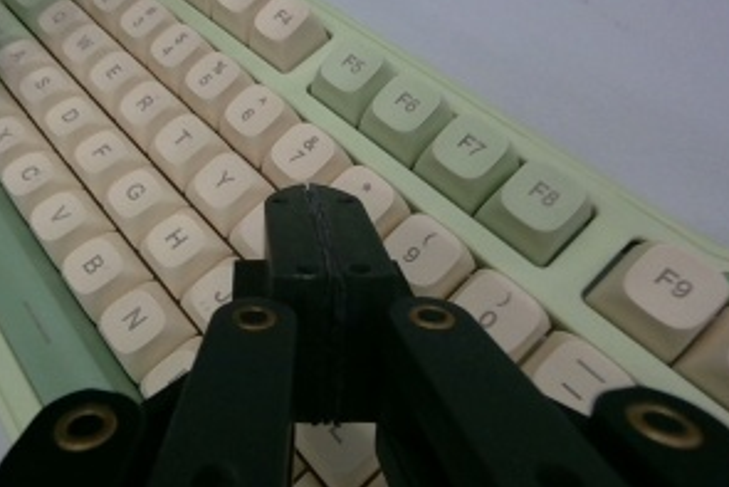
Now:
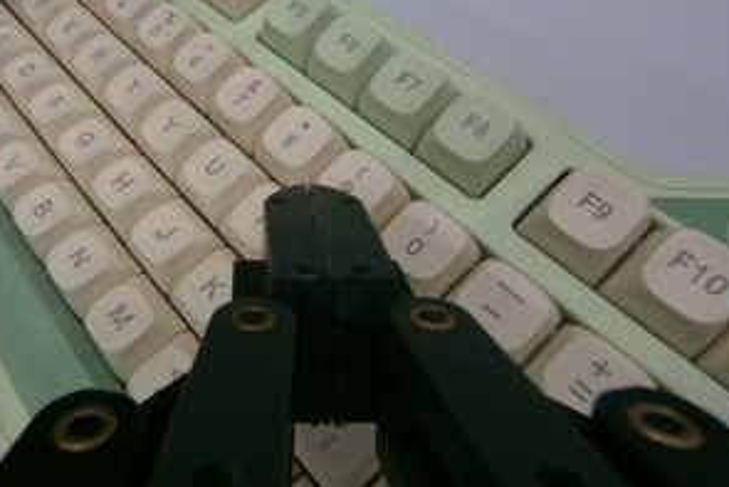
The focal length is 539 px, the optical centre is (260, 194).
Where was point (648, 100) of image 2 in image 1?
[694, 158]
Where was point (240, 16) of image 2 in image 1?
[289, 66]
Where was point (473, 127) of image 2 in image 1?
[541, 195]
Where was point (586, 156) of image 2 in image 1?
[656, 228]
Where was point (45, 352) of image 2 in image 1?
hidden
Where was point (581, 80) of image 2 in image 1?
[625, 136]
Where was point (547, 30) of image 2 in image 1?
[587, 84]
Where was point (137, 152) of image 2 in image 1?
[188, 205]
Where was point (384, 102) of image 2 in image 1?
[447, 166]
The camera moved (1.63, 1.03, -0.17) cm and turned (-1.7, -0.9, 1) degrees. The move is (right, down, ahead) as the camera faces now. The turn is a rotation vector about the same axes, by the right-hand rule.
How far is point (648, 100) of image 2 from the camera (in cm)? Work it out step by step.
Match in image 1: (694, 158)
Lens distortion: small
With the camera's turn undone = (694, 158) rotated by (1.7, 0.9, -1) degrees = (708, 134)
Shift in x = 708 - 648 = 60 px
Pixels from centre = 708 - 260 = 448 px
Depth = (focal length · move right - pixels from centre · move ahead) / shift = (539 · 1.63 - 448 · (-0.17)) / 60 = (878.57 - (-76.16)) / 60 = 954.73 / 60 = 15.9 cm
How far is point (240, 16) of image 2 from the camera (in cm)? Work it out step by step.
Match in image 1: (289, 66)
Lens distortion: small
With the camera's turn undone = (289, 66) rotated by (1.7, 0.9, -1) degrees = (295, 48)
Shift in x = 295 - 240 = 55 px
Pixels from centre = 295 - 260 = 35 px
Depth = (focal length · move right - pixels from centre · move ahead) / shift = (539 · 1.63 - 35 · (-0.17)) / 55 = (878.57 - (-5.95)) / 55 = 884.52 / 55 = 16.1 cm
